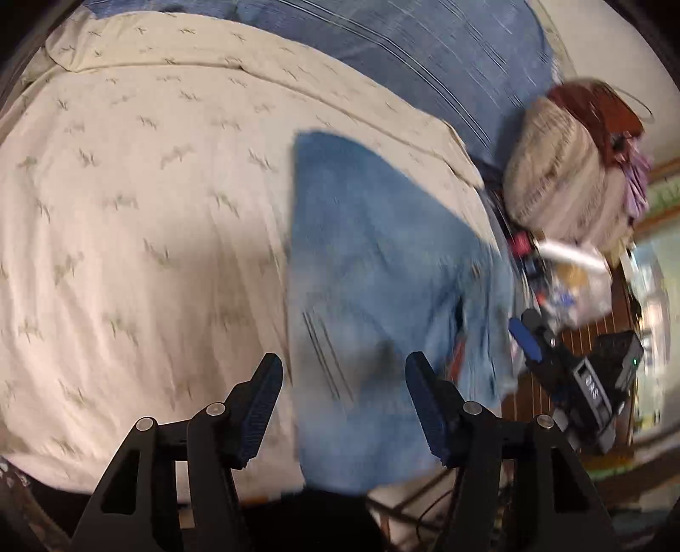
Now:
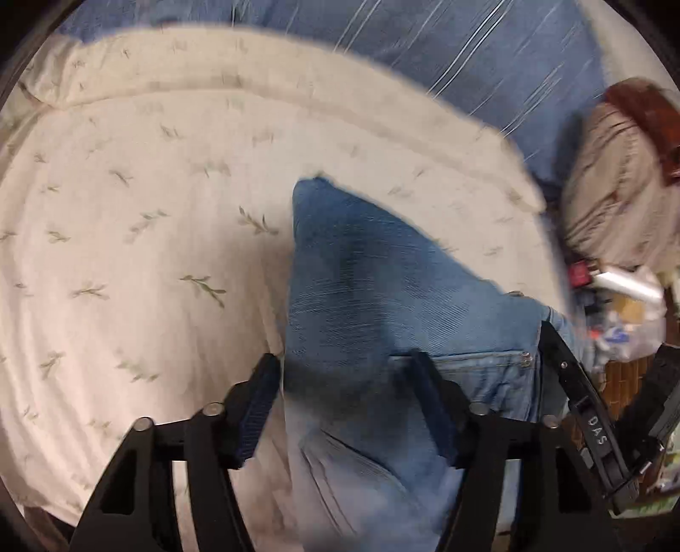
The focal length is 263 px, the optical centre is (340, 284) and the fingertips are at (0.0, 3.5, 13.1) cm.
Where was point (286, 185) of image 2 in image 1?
[282, 142]
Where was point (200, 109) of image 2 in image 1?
[212, 81]
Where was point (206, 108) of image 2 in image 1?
[217, 81]
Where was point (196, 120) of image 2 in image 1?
[210, 89]
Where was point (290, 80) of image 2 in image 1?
[279, 67]
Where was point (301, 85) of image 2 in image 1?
[288, 72]
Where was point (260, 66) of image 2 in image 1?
[256, 54]
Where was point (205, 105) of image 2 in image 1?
[215, 78]
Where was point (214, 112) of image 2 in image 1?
[224, 85]
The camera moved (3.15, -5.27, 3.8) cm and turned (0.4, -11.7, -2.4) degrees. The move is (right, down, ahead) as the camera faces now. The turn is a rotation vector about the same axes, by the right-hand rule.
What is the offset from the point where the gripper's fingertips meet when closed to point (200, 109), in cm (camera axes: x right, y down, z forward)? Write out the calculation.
In image 1: (212, 81)
Lens distortion: significant, but it mostly cancels in the depth
With the camera's turn undone = (212, 81) rotated by (-0.4, 11.7, 2.4) degrees = (281, 94)
Parallax in x = 281 - 200 = 81 px
Pixels from centre = 281 - 340 = -59 px
Depth = (focal length · move right - pixels from centre · move ahead) / parallax = (263 · 3.15 - (-59) · 3.8) / 81 = (828.45 - (-224.2)) / 81 = 1052.65 / 81 = 13.0 cm
Right of the camera ≈ -9.5 cm
Down from the camera ≈ -11.9 cm
Offset = (right, down, depth) - fingertips = (-9.5, -11.9, 13.0) - (0.0, 3.5, 13.1) = (-9.5, -15.4, -0.1) cm
If I closed now, would that point be between the fingertips? no
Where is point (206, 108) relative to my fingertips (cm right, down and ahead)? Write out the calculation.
In image 1: (217, 81)
Lens distortion: too large to triangulate
Estimated depth ≈ 14.1 cm
Right of the camera ≈ -9.8 cm
Down from the camera ≈ -12.9 cm
Offset = (right, down, depth) - fingertips = (-9.8, -12.9, 14.1) - (0.0, 3.5, 13.1) = (-9.8, -16.4, 1.0) cm
If I closed now, would that point be between the fingertips? no
